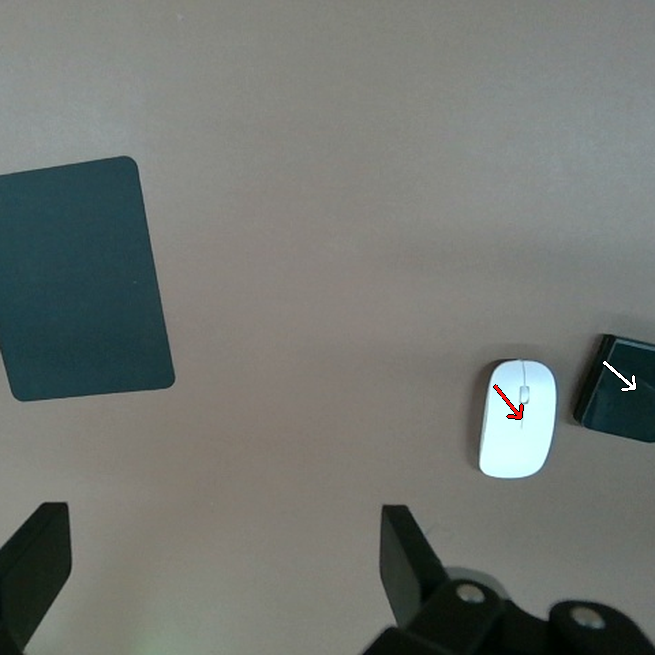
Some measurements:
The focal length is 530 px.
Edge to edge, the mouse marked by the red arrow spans 2.3 in.
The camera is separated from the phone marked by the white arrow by 17.7 in.
